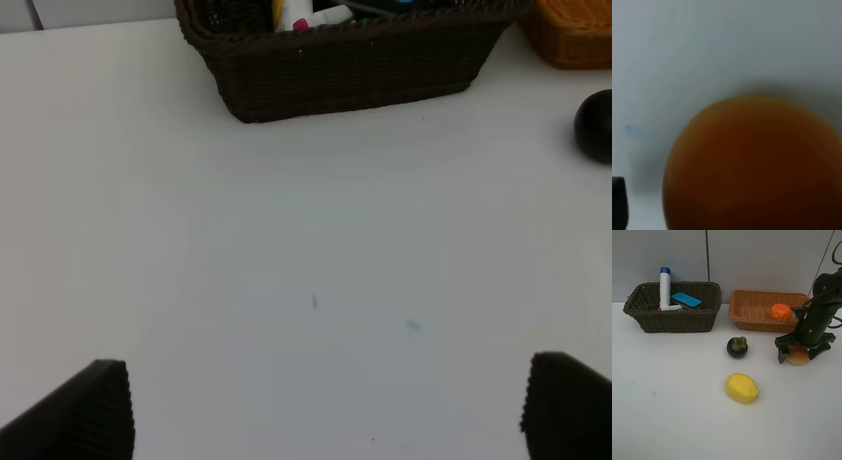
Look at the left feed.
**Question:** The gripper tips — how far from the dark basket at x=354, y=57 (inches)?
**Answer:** Around 16.3 inches

